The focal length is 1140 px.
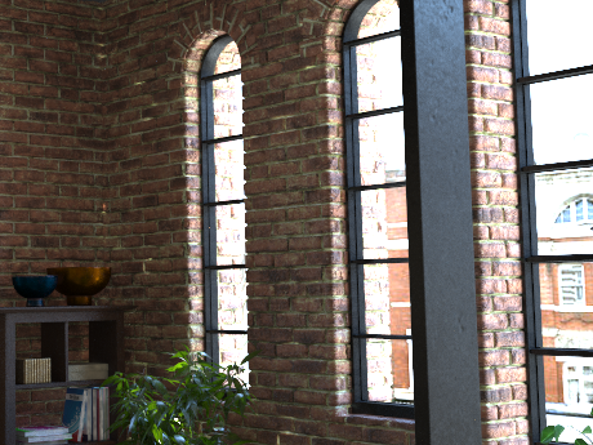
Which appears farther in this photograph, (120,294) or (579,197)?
(120,294)

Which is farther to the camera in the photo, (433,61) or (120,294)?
(120,294)

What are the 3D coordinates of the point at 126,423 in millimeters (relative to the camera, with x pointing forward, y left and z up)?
(5096, 752, -906)

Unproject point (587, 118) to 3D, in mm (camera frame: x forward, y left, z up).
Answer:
(4435, -1034, 384)

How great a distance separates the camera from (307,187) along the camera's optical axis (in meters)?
5.00

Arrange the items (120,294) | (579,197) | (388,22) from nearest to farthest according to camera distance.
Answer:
1. (579,197)
2. (388,22)
3. (120,294)

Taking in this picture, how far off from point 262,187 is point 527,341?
4.37 feet

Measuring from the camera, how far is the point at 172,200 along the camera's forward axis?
563cm

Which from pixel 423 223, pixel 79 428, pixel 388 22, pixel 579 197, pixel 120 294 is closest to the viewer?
pixel 423 223

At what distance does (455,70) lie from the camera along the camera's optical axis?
2.54ft

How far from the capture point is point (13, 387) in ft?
17.0

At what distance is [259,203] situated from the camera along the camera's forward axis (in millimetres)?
5192

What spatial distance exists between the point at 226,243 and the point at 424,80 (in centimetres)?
482

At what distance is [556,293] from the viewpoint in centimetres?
451

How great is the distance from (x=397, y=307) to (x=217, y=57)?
5.30 feet

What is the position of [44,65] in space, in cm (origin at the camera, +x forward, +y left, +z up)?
(581, 130, 82)

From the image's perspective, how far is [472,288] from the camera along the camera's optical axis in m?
0.77

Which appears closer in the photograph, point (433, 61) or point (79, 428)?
point (433, 61)

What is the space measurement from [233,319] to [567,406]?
5.40ft

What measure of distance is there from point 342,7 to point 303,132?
0.55 m

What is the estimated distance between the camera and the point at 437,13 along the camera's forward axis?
30.1 inches

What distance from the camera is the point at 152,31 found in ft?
18.9

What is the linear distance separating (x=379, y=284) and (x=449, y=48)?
415 centimetres
